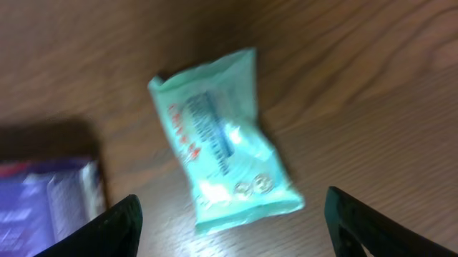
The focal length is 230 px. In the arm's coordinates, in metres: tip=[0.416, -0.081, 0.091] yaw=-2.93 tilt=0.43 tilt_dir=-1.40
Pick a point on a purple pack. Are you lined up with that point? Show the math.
Purple pack: pixel (51, 195)
Where the gripper would land: (225, 173)
Offset right in the picture ~ -0.109 m
Offset up in the picture ~ -0.008 m
Picture right, in the arm's axes = (cos(yaw), sin(yaw)) = (cos(-2.93), sin(-2.93)) = (-0.978, -0.210)
Picture up, in the arm's axes = (-sin(yaw), cos(yaw)) = (0.210, -0.978)
Move = offset right * picture right + offset up * picture up = -0.109 * (-0.978, -0.210) + (-0.008) * (0.210, -0.978) = (0.105, 0.031) m
New position = tip + move = (0.416, -0.081) + (0.105, 0.031) = (0.521, -0.050) m
Length of the move = sqrt(0.105**2 + 0.031**2) = 0.109 m
Lined up (within 0.02 m)? 0.109 >= 0.02, so no
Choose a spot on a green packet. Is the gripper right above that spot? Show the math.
Green packet: pixel (244, 191)
Where the gripper would land: (225, 173)
Offset right in the picture ~ 0.015 m
Offset up in the picture ~ -0.016 m
Picture right, in the arm's axes = (cos(yaw), sin(yaw)) = (cos(-2.93), sin(-2.93)) = (-0.978, -0.210)
Picture up, in the arm's axes = (-sin(yaw), cos(yaw)) = (0.210, -0.978)
Move = offset right * picture right + offset up * picture up = 0.015 * (-0.978, -0.210) + (-0.016) * (0.210, -0.978) = (-0.018, 0.012) m
New position = tip + move = (0.416, -0.081) + (-0.018, 0.012) = (0.398, -0.069) m
Length of the move = sqrt((-0.018)**2 + 0.012**2) = 0.022 m
Lined up (within 0.02 m)? 0.022 >= 0.02, so no
